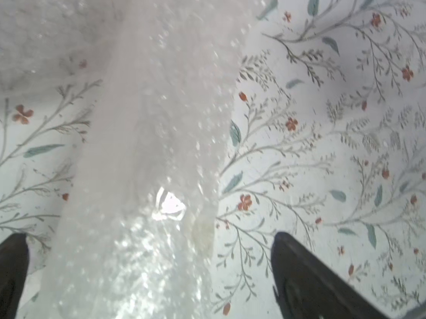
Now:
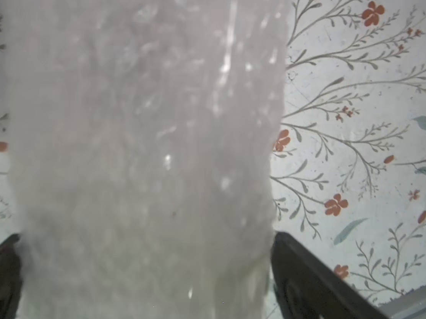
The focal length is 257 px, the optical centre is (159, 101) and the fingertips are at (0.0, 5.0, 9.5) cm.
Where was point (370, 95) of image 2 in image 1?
[298, 173]
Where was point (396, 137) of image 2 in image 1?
[319, 204]
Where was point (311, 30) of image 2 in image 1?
[257, 132]
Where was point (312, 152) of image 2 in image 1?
[267, 212]
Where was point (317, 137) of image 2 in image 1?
[269, 201]
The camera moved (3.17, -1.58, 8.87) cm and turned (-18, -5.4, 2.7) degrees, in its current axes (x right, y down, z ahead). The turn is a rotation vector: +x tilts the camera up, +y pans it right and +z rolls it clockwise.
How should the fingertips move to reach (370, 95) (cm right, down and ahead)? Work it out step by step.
In image 1: (298, 173)
Lens distortion: small
With the camera's turn undone = (298, 173) rotated by (18, 5.4, -2.7) degrees = (327, 85)
Parallax in x = 327 - 370 = -43 px
Pixels from centre = 327 - 159 = 168 px
Depth = (focal length × move right - pixels from centre × move ahead) / parallax = (257 × 3.17 - 168 × 8.87) / (-43) = (814.69 - 1490.16) / (-43) = -675.47 / (-43) = 15.7 cm
Right of the camera = (x - centre x) × depth / focal length = (370 - 159) × 15.7 / 257 = 12.9 cm
Down from the camera = (y - centre y) × depth / focal length = (95 - 101) × 15.7 / 257 = -0.4 cm
Offset = (right, down, depth) - fingertips = (12.9, -0.4, 15.7) - (0.0, 5.0, 9.5) = (12.9, -5.4, 6.2) cm
Between the fingers? no
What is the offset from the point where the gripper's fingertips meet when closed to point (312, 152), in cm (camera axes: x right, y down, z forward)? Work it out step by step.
In image 1: (267, 212)
Lens distortion: small, but non-square pixels can throw off triangulation
Estimated depth ≈ 16.6 cm
Right of the camera ≈ 10.0 cm
Down from the camera ≈ 3.1 cm
Offset = (right, down, depth) - fingertips = (10.0, 3.1, 16.6) - (0.0, 5.0, 9.5) = (10.0, -1.9, 7.1) cm
Between the fingers? no
